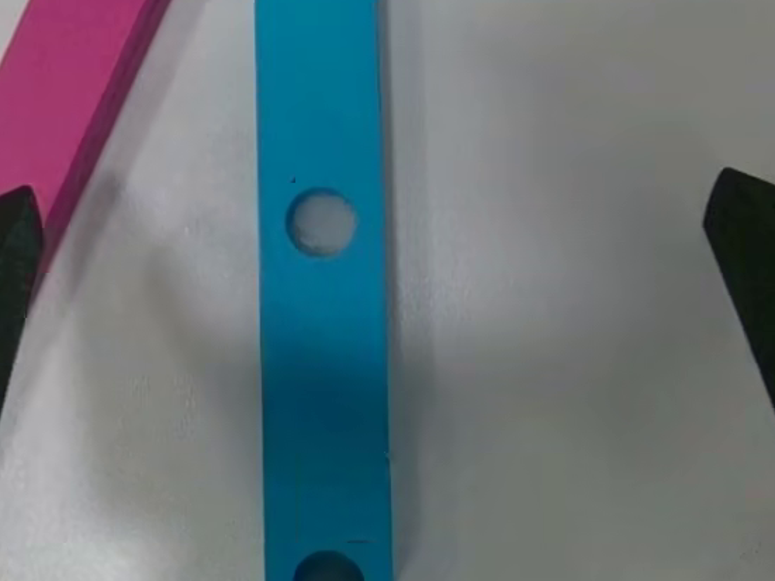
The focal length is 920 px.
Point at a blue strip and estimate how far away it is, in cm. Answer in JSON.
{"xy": [324, 293], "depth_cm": 13.0}
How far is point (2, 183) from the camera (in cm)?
13.8
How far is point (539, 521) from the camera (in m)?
0.129
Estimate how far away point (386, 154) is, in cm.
13.7
